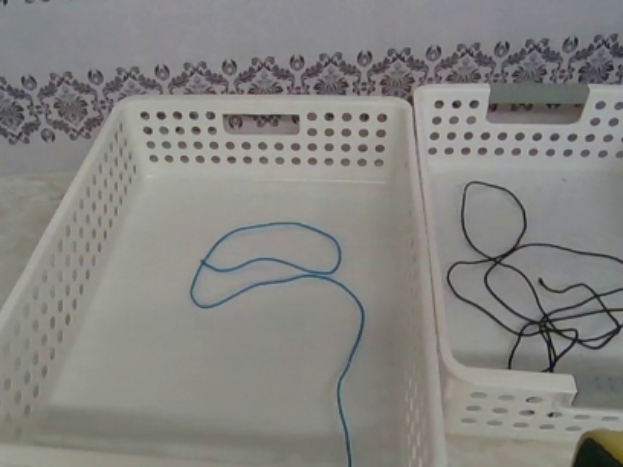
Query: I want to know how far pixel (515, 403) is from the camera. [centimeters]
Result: 33.1 cm
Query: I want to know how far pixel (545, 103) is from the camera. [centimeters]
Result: 52.1 cm
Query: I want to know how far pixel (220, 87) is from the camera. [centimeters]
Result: 54.0 cm
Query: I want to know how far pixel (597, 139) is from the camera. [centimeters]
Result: 53.7 cm
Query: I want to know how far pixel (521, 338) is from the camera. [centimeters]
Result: 42.6 cm
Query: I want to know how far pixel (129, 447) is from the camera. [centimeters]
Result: 36.9 cm
